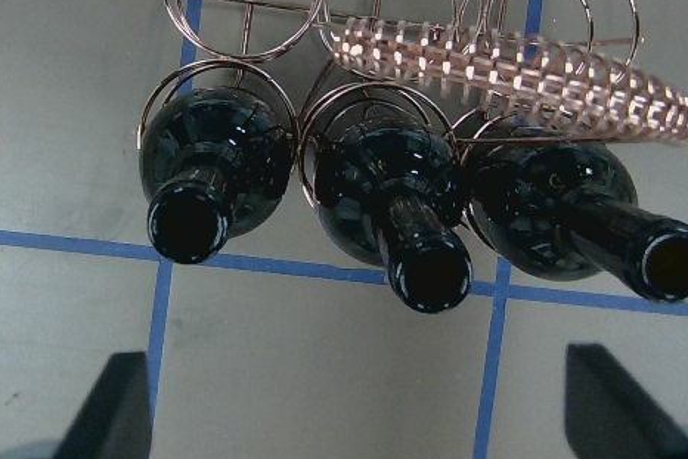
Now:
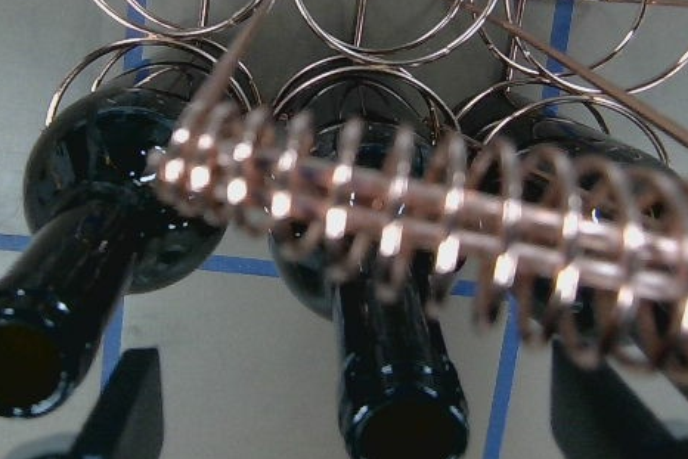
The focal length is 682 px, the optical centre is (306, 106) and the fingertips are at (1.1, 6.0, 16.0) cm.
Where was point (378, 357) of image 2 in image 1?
[409, 234]
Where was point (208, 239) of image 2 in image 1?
[268, 204]
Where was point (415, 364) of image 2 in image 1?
[435, 234]
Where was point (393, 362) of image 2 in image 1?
[420, 231]
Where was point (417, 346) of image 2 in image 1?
[435, 225]
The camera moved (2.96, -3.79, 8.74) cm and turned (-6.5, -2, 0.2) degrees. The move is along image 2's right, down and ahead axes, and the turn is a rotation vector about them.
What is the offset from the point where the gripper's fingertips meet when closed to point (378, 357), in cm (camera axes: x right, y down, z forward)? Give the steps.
In image 1: (409, 234)
Lens distortion: small
Without the rotation = (409, 234) rotated by (6.5, 2, -0.2) degrees = (432, 155)
Shift in y = 155 - 357 = -202 px
Pixels from centre = 155 - 106 = 49 px
Depth = (focal length * move down - pixels from centre * move ahead) / shift = (682 * (-3.79) - 49 * 8.74) / (-202) = (-2584.78 - 428.26) / (-202) = -3013.04 / (-202) = 14.9 cm
Right of the camera = (x - centre x) * depth / focal length = (378 - 306) * 14.9 / 682 = 1.6 cm
Down from the camera = (y - centre y) * depth / focal length = (357 - 106) * 14.9 / 682 = 5.5 cm
Offset = (right, down, depth) - fingertips = (1.6, 5.5, 14.9) - (1.1, 6.0, 16.0) = (0.5, -0.5, -1.1) cm
Between the fingers? yes
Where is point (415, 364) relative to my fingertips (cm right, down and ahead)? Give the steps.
In image 1: (435, 234)
Lens distortion: small
Without the rotation = (435, 234) rotated by (6.5, 2, -0.2) degrees = (458, 155)
Shift in y = 155 - 364 = -209 px
Pixels from centre = 155 - 106 = 49 px
Depth = (focal length * move down - pixels from centre * move ahead) / shift = (682 * (-3.79) - 49 * 8.74) / (-209) = (-2584.78 - 428.26) / (-209) = -3013.04 / (-209) = 14.4 cm
Right of the camera = (x - centre x) * depth / focal length = (415 - 306) * 14.4 / 682 = 2.3 cm
Down from the camera = (y - centre y) * depth / focal length = (364 - 106) * 14.4 / 682 = 5.4 cm
Offset = (right, down, depth) - fingertips = (2.3, 5.4, 14.4) - (1.1, 6.0, 16.0) = (1.2, -0.6, -1.6) cm
Between the fingers? yes
